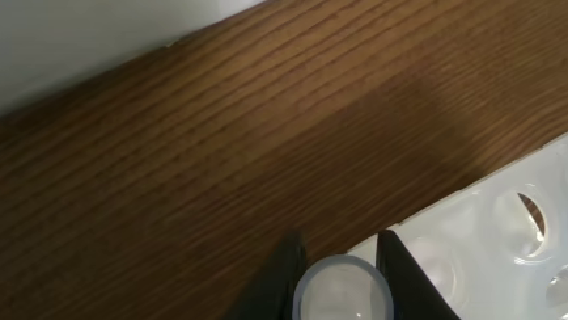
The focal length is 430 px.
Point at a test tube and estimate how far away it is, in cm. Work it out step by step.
Position in the image: (342, 293)
Edges: (295, 293), (390, 293)
Span in the image = 390 - 295 = 95 px
True span ≈ 1.6 cm
Depth = focal length · true span / span in the image = 430 · 1.6 / 95 = 7.2 cm
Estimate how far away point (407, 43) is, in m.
0.24
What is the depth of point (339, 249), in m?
0.20
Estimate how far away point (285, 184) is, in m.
0.20
